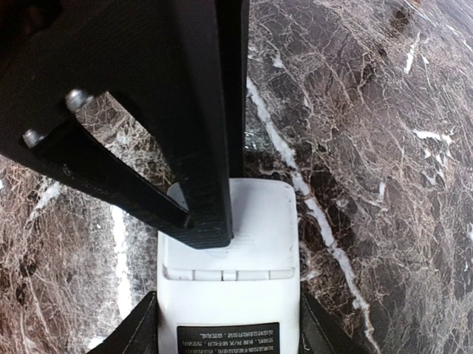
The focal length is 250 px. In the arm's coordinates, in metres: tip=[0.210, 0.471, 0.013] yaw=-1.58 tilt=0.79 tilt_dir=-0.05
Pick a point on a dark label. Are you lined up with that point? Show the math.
Dark label: at (252, 338)
Spot straight below the gripper: (230, 305)
Gap right in the image ≈ 0.007 m
Gap up in the image ≈ -0.011 m
Image right, in the arm's axes = (cos(yaw), sin(yaw)) = (cos(-1.58), sin(-1.58)) = (-0.009, -1.000)
Image up, in the arm's axes = (-sin(yaw), cos(yaw)) = (1.000, -0.009)
Move = gap right · image right + gap up · image up = 0.007 · (-0.009, -1.000) + (-0.011) · (1.000, -0.009) = (-0.011, -0.007) m
New position = tip + move = (0.210, 0.471) + (-0.011, -0.007) = (0.199, 0.464) m
Length of the move = √((-0.011)² + (-0.007)²) = 0.013 m
Lined up (within 0.02 m)? 0.013 < 0.02, so yes
